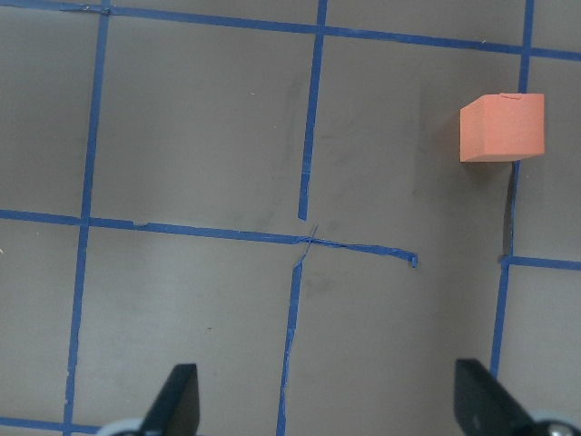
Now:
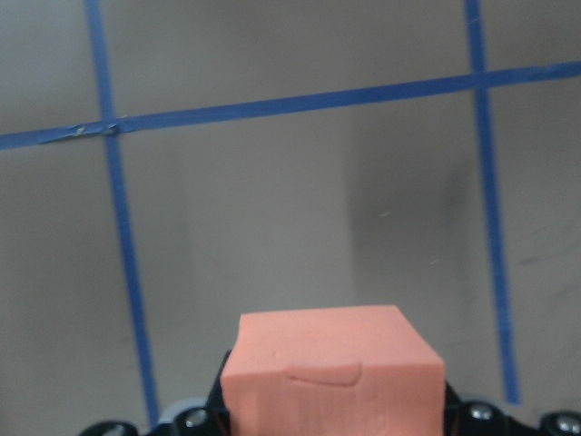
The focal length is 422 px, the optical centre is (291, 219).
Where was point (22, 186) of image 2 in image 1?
[43, 32]
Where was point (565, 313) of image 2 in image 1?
[341, 171]
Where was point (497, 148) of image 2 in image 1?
[320, 70]
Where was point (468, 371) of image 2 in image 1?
[282, 195]
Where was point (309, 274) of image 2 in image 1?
[202, 120]
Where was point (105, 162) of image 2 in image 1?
[97, 29]
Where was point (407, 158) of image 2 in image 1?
[270, 65]
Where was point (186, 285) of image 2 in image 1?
[129, 112]
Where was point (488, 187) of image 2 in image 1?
[312, 91]
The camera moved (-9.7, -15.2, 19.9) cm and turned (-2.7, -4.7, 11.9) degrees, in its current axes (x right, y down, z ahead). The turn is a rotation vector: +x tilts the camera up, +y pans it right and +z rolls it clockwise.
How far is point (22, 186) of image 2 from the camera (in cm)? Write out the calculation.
Match in image 1: (43, 32)
Lens distortion: small
Without the rotation = (43, 32) rotated by (2.7, 4.7, -11.9) degrees = (50, 68)
Shift in y = 68 − 186 = -118 px
Pixels from centre = 68 − 219 = -151 px
Depth = (focal length × move down − pixels from centre × move ahead) / shift = (422 × (-15.2) − (-151) × 19.9) / (-118) = (-6414.4 − (-3004.9)) / (-118) = -3409.5 / (-118) = 28.9 cm
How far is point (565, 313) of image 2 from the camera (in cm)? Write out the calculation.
Match in image 1: (341, 171)
Lens distortion: small
Without the rotation = (341, 171) rotated by (2.7, 4.7, -11.9) degrees = (363, 137)
Shift in x = 363 − 565 = -202 px
Pixels from centre = 363 − 291 = 72 px
Depth = (focal length × move right − pixels from centre × move ahead) / shift = (422 × (-9.7) − 72 × 19.9) / (-202) = (-4093.4 − 1432.8) / (-202) = -5526.2 / (-202) = 27.4 cm
